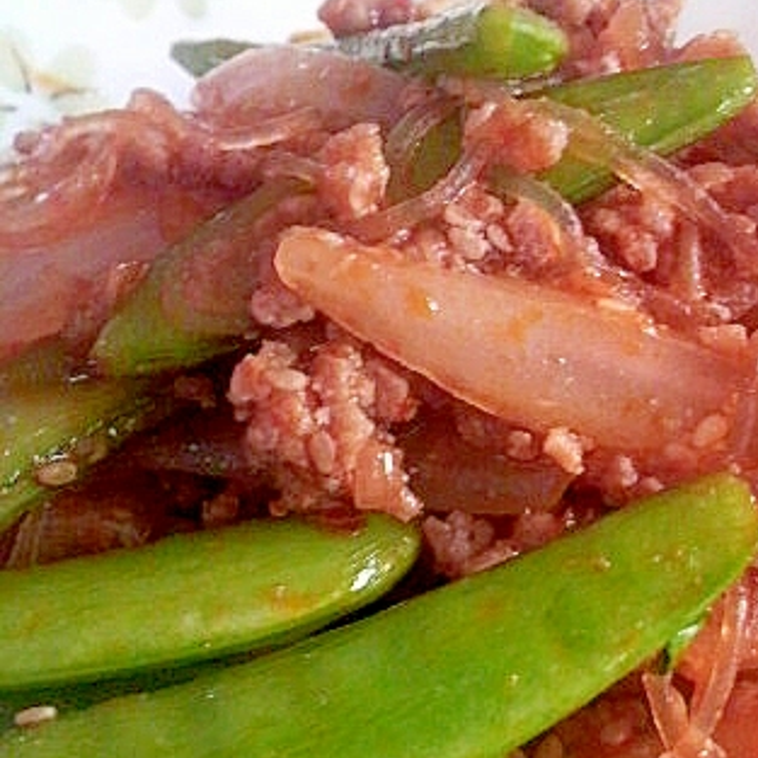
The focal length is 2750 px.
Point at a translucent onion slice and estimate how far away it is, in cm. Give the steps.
Location: (524, 345)
Edge pixels: (277, 262), (732, 417)
Apparent size = sqrt((732 - 277)^2 + (417 - 262)^2) = 481 px
Physical size: about 5.2 cm
Distance from the camera = focal length * physical size / apparent size = 2750 * 5.2 / 481 = 29.7 cm
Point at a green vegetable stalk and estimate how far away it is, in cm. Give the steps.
Location: (621, 110)
Edge pixels: (393, 177), (756, 81)
Apparent size = sqrt((756 - 393)^2 + (177 - 81)^2) = 375 px
Physical size: about 4.3 cm
Distance from the camera = focal length * physical size / apparent size = 2750 * 4.3 / 375 = 31.5 cm
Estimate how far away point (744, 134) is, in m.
0.327
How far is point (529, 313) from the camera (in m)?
0.295
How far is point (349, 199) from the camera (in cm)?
29.8
